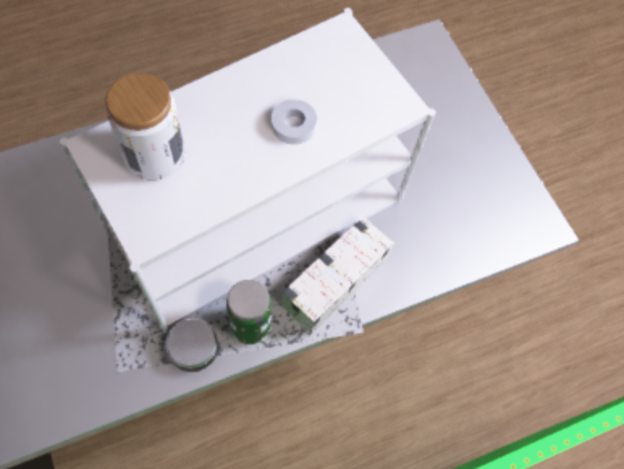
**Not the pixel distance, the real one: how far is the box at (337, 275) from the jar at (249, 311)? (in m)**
0.179 m

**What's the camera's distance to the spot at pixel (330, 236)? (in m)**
1.211 m

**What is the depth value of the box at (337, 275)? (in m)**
1.109 m

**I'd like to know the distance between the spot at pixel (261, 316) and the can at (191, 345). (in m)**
0.151 m

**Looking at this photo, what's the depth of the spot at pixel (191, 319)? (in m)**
1.102 m

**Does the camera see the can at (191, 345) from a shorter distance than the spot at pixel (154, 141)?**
no

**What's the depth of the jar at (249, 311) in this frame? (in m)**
1.003 m

